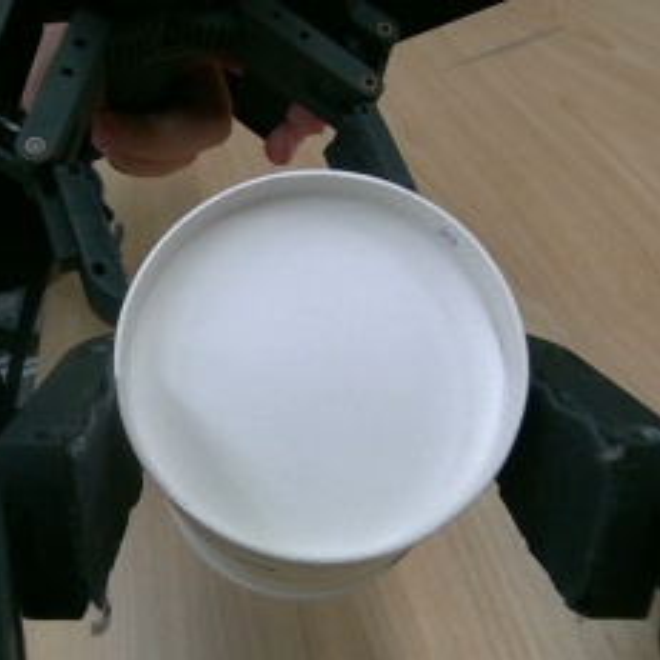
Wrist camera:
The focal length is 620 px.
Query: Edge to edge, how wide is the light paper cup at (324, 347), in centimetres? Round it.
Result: 5 cm.
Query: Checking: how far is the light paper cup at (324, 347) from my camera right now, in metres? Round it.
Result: 0.08 m.
